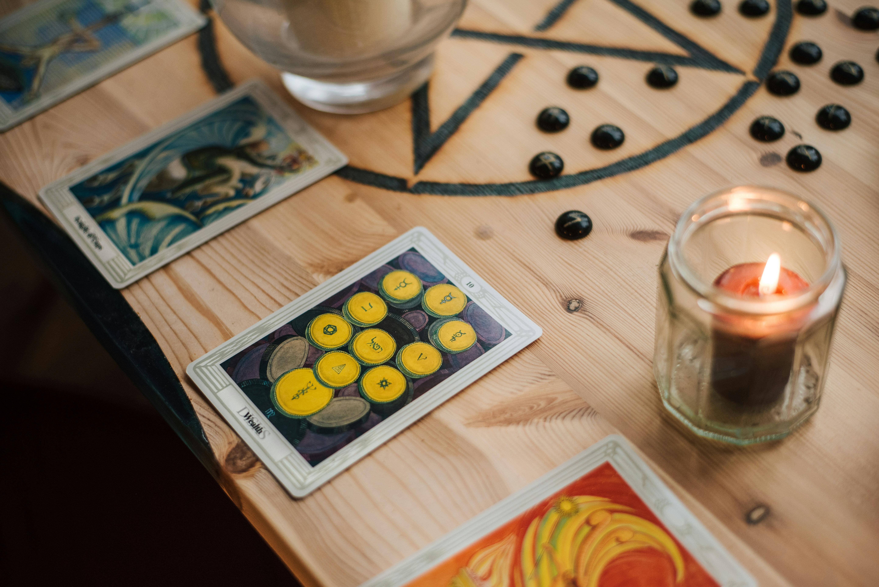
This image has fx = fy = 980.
Input: The glass bowl base at pixel column 360, row 91 is further than the lit candle at pixel column 755, row 336 by how much? No need to be exact.
Output: about 15 centimeters
Input: Which of the tarot card at pixel column 360, row 358 and the clear glass vessel at pixel column 746, row 334 is the camera farther from?
Output: the tarot card
Input: what is distance of the spot at column 766, row 12 to the camera
No need to be exact.
Output: about 48 centimeters
Input: The spot at column 670, row 28 closer than the spot at column 803, row 397? Yes or no?
Output: no
Input: What's the straight distance from the glass jar rim at pixel column 765, row 208 over to the tarot card at pixel column 360, row 358? No need to be exact.
Output: about 16 centimeters
Input: Calculate the distance from the clear glass vessel at pixel column 746, row 334 to the spot at column 803, row 397. No need to be exact.
Output: about 5 centimeters
